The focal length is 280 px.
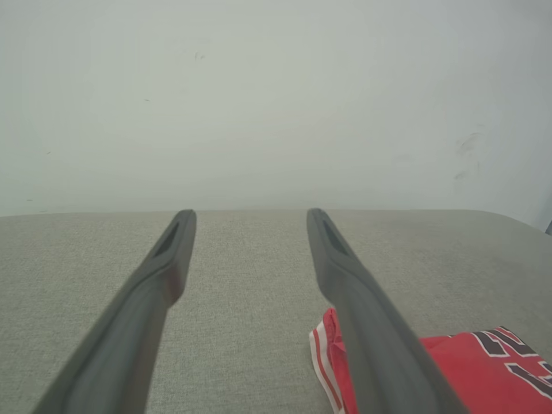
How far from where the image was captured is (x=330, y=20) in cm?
57.3

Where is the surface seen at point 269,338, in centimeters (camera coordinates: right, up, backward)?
(-0.5, -12.1, -26.4)

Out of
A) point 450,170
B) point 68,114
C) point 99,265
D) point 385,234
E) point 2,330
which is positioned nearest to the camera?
point 2,330

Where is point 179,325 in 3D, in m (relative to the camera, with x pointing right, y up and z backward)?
(-0.091, -0.111, -0.263)

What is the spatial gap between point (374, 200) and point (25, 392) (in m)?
0.78

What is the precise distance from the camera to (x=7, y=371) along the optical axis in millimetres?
203

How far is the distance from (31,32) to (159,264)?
2.144ft

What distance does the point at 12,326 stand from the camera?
0.24 metres

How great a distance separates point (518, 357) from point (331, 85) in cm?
56.4

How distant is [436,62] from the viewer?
26.28 inches

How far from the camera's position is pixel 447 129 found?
75.6 centimetres

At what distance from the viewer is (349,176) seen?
0.75 metres

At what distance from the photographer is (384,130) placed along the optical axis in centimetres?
71.4

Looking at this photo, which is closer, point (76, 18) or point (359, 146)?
point (76, 18)

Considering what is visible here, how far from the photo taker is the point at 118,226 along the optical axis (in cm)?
41.6

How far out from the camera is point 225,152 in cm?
64.2

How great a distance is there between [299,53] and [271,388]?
0.59m

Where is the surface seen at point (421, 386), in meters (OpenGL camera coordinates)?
(0.027, -0.034, -0.054)

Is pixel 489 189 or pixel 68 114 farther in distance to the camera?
pixel 489 189

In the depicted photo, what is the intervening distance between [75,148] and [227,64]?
367 millimetres

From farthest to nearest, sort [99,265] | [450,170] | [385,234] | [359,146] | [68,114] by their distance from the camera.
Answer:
[450,170] > [359,146] > [68,114] > [385,234] > [99,265]

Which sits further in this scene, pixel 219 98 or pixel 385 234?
pixel 219 98

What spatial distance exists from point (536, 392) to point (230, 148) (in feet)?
1.94
